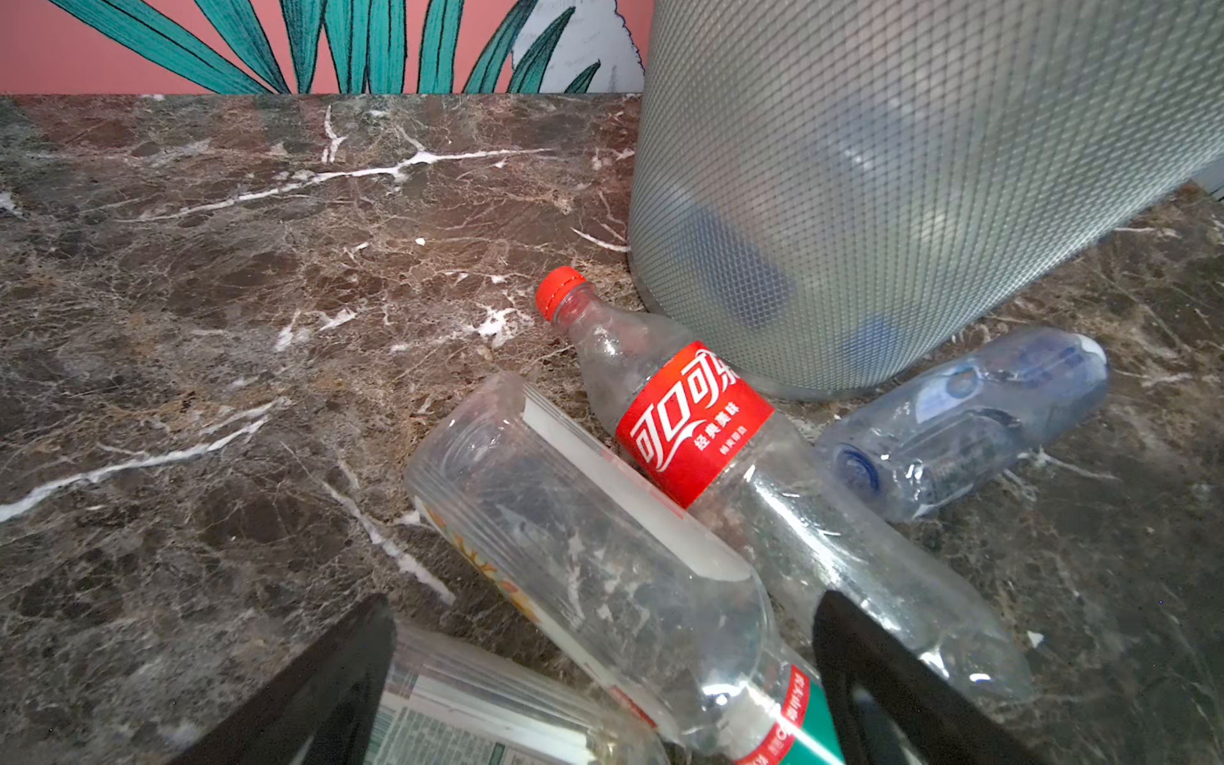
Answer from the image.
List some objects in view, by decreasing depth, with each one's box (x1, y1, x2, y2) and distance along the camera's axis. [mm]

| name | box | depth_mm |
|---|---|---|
| clear plastic bottle | [816, 327, 1108, 522] | 193 |
| clear plastic bottle | [537, 268, 1032, 699] | 174 |
| silver mesh trash bin | [630, 0, 1224, 398] | 164 |
| clear plastic bottle | [407, 373, 841, 765] | 141 |
| clear plastic bottle | [364, 622, 667, 765] | 127 |

